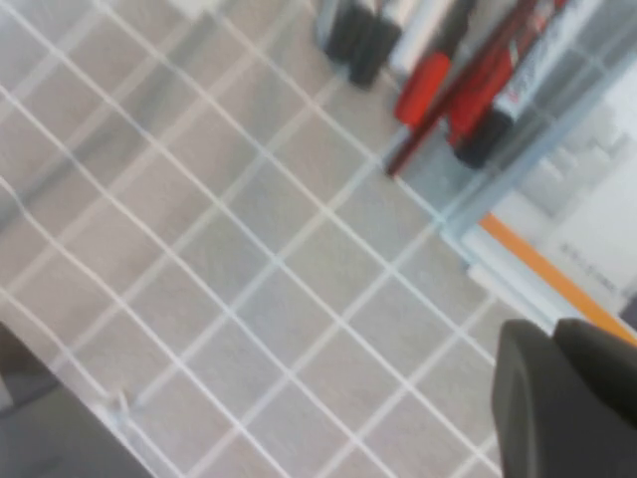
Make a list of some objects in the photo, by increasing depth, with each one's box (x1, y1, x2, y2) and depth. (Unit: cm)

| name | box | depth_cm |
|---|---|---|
| white marker | [456, 0, 605, 167] | 31.0 |
| red pen | [447, 0, 569, 148] | 31.7 |
| red pen | [386, 0, 537, 176] | 32.0 |
| red pen | [394, 0, 477, 127] | 32.1 |
| black marker | [349, 0, 417, 88] | 32.2 |
| white marker | [389, 0, 455, 76] | 32.4 |
| black marker | [317, 0, 376, 62] | 32.4 |

